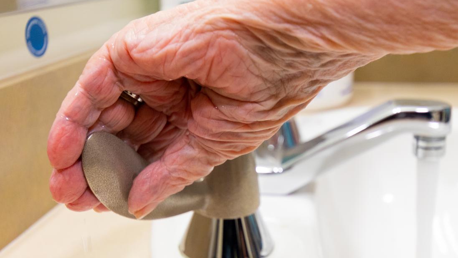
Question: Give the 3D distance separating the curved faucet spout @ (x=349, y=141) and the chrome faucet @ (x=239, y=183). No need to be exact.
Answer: 81 millimeters

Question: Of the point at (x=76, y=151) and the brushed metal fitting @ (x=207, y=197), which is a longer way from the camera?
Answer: the brushed metal fitting @ (x=207, y=197)

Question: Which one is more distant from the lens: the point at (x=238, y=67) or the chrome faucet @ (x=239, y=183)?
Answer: the chrome faucet @ (x=239, y=183)

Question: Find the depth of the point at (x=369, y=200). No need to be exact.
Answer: 543 millimeters

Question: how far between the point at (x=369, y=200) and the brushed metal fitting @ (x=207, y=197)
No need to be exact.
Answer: 194 millimeters

